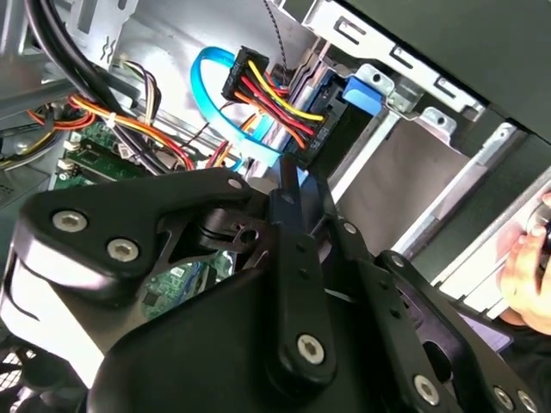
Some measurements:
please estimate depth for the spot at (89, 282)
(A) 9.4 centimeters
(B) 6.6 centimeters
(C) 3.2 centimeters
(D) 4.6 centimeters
(B) 6.6 centimeters
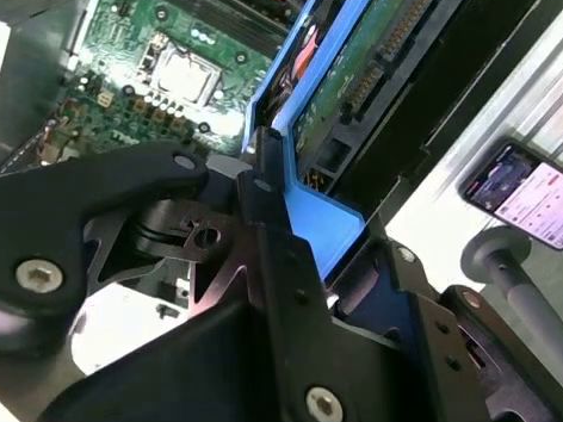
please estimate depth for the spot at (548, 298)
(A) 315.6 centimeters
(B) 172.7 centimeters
(B) 172.7 centimeters
